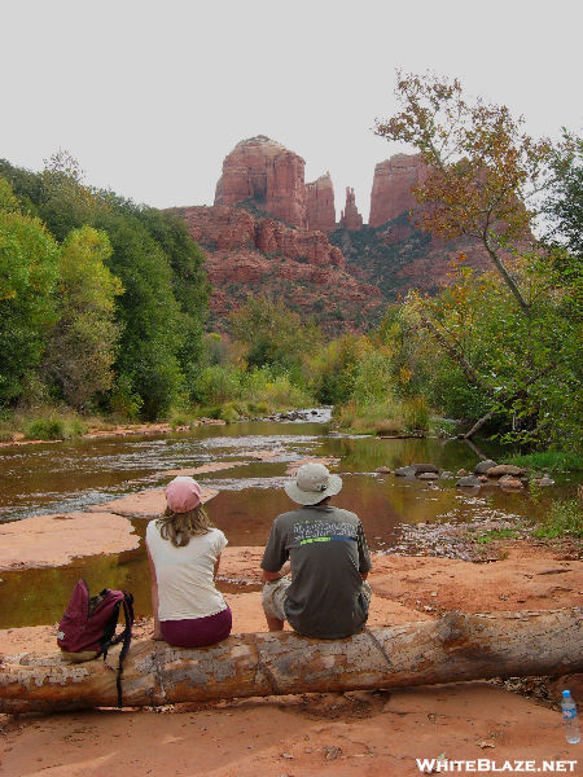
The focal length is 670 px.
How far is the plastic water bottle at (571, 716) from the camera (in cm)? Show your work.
Edge pixels: (566, 689), (575, 744)
Actual span ~ 24.5 cm
Span in pixels = sqrt((575 - 566)**2 + (744 - 689)**2) = 56 px
Distance from the camera = focal length * actual span / span in pixels = 670 * 24.5 / 56 = 293.1 cm
